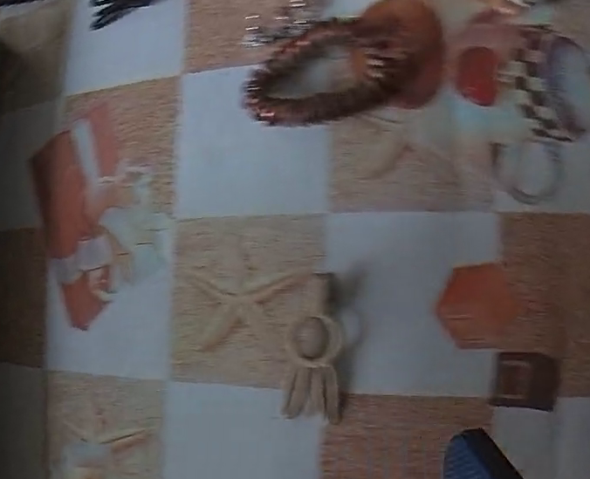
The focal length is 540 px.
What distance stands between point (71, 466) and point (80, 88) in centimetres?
18.0

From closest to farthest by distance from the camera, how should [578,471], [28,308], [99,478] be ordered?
[578,471] → [99,478] → [28,308]

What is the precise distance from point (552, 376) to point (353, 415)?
0.075 metres

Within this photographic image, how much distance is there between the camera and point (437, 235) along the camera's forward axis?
19.2cm

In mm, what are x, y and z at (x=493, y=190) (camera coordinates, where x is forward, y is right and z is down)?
(190, 74, -19)

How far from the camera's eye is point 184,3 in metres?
0.235

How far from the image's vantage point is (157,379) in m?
0.207

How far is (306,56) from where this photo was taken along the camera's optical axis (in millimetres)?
206

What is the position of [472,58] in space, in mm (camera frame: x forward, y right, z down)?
(200, 73, -73)

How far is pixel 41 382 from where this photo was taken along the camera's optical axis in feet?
0.719

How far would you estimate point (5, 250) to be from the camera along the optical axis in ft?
0.773

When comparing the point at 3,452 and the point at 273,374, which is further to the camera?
the point at 3,452

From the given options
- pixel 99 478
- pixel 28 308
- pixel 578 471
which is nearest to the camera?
pixel 578 471

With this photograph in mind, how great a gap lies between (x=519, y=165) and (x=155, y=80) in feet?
0.519

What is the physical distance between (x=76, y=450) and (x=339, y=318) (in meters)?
0.130

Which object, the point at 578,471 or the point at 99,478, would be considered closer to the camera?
the point at 578,471

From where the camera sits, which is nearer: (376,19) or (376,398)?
(376,398)

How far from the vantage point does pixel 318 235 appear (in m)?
0.202

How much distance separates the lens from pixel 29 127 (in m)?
0.244

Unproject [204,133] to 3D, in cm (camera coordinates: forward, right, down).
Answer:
(22.0, -3.7, -4.5)

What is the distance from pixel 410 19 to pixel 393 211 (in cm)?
8.3

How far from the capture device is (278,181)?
0.686 feet

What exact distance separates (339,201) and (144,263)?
84 mm
